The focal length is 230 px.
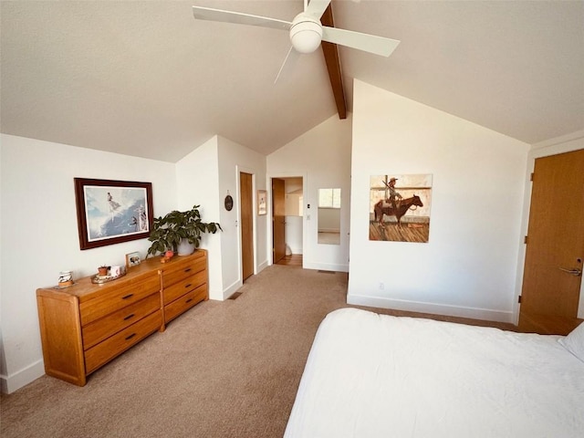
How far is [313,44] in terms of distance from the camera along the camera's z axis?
1241mm

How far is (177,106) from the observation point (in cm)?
232

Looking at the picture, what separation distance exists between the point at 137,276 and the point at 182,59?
6.70ft

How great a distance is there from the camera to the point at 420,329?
1.50 meters

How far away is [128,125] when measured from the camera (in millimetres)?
2240

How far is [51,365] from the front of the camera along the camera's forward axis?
6.37ft

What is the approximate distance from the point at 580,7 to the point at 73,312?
3.76m

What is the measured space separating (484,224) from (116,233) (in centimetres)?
435

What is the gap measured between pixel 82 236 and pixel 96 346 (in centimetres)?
104

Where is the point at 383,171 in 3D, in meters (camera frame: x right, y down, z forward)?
(1.23, -0.64, 3.01)

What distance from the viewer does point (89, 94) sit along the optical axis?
1.77 m

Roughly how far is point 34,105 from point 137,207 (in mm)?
1340

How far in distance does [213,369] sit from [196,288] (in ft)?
4.37

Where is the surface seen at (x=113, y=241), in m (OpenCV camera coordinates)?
(-1.99, 0.25, 2.52)

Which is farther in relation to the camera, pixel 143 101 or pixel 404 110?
pixel 404 110

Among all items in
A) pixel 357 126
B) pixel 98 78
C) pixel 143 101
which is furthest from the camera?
pixel 357 126

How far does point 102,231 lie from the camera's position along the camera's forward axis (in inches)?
94.8

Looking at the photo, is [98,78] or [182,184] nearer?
[98,78]

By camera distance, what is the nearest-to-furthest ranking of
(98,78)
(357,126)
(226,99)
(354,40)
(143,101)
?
1. (354,40)
2. (98,78)
3. (143,101)
4. (226,99)
5. (357,126)

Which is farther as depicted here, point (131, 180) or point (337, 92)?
point (337, 92)

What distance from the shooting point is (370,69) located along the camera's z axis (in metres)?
2.62

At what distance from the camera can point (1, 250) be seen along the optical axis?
1726 mm

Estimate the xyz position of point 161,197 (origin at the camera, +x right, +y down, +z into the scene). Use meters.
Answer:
(-1.82, -0.30, 3.15)
